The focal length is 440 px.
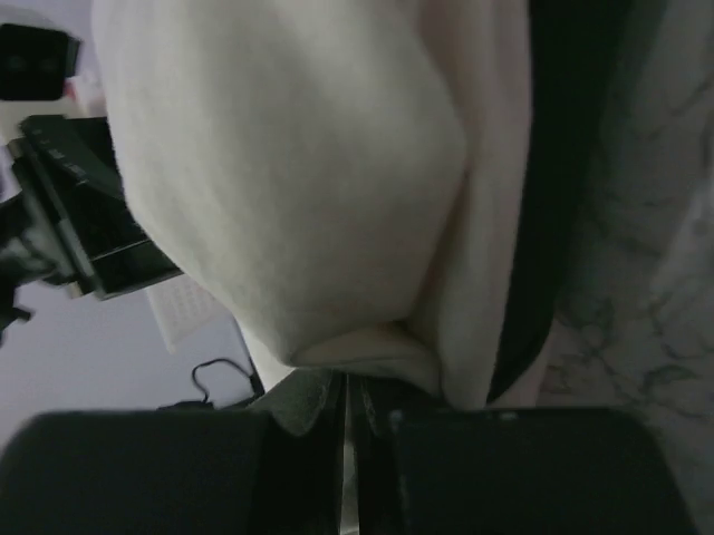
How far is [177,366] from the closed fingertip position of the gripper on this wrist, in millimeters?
765

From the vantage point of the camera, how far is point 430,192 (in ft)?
0.219

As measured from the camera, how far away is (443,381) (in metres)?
0.087

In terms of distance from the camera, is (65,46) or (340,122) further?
(65,46)

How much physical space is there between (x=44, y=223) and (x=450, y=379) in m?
0.240

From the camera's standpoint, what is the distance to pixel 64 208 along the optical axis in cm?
22.6

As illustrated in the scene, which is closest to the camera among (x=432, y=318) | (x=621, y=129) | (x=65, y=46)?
(x=621, y=129)

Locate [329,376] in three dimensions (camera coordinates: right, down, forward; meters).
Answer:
(-0.005, 0.023, 0.093)

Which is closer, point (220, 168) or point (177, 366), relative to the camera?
point (220, 168)

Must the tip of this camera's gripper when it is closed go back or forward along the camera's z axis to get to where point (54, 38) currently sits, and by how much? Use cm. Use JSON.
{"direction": "forward", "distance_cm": 9.5}

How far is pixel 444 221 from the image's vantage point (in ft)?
0.234

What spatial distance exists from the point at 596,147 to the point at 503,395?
0.056m

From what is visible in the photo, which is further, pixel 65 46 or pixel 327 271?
pixel 65 46

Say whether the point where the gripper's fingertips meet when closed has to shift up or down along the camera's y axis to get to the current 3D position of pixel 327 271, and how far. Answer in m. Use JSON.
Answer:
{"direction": "up", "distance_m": 0.020}

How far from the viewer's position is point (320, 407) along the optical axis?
0.252 ft

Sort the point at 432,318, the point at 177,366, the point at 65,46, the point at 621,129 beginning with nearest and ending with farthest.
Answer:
the point at 621,129 < the point at 432,318 < the point at 65,46 < the point at 177,366

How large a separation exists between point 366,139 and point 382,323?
0.123ft

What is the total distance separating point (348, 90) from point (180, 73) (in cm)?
2.9

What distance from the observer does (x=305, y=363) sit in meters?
0.087

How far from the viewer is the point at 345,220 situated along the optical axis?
0.234 feet

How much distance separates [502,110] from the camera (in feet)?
0.208

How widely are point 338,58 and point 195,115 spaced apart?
0.086 feet

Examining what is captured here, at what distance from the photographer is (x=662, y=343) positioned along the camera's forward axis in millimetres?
64

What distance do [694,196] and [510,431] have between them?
44 millimetres

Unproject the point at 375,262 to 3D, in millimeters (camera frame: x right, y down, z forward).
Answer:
(4, -1, 76)

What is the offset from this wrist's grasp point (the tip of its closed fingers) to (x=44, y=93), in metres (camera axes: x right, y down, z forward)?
(-0.181, -0.124, 0.104)

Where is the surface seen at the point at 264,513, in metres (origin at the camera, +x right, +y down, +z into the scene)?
(-0.007, 0.019, 0.034)
